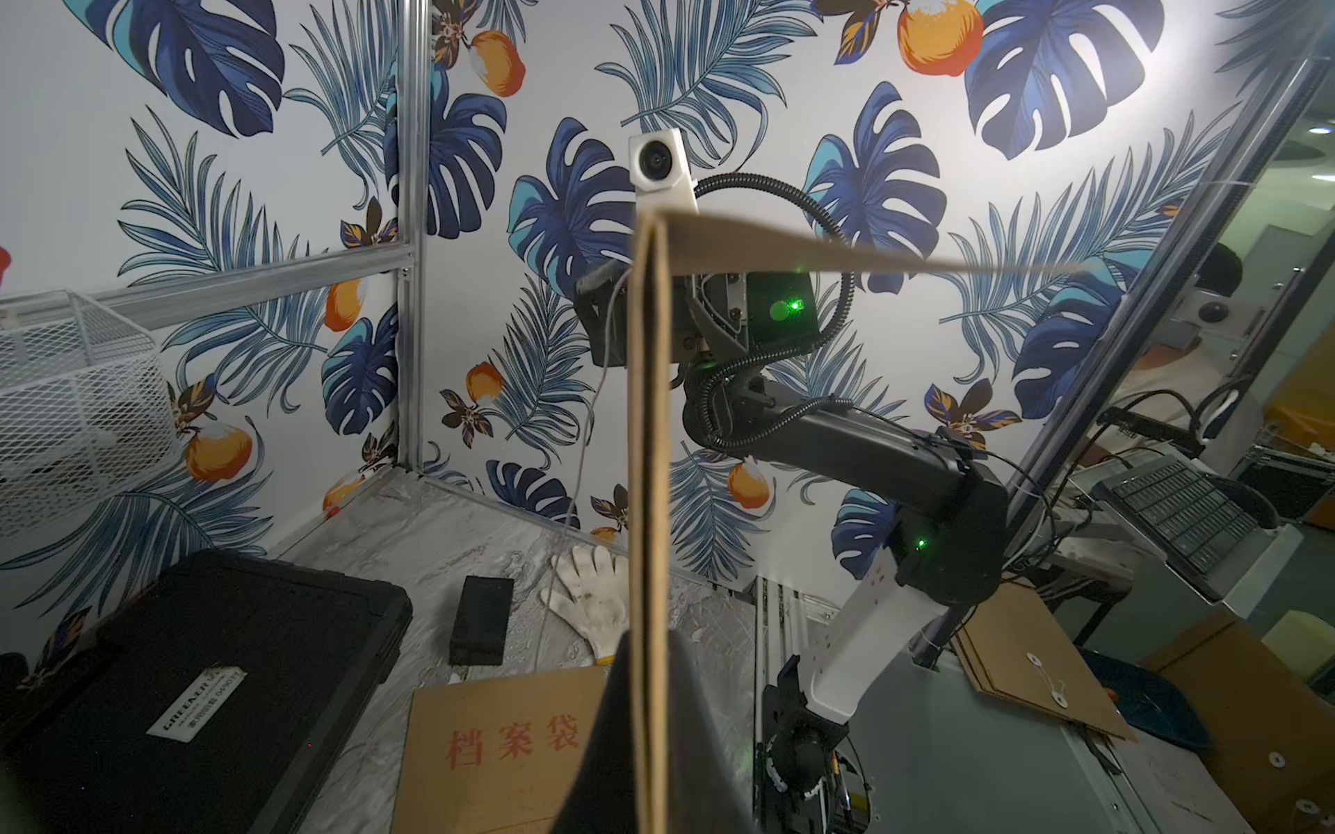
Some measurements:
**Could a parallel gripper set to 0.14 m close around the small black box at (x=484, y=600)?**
yes

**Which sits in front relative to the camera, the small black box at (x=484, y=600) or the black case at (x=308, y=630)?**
the black case

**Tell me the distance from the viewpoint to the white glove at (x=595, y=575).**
about 79.9 cm

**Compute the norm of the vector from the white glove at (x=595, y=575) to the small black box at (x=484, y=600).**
about 19.5 cm

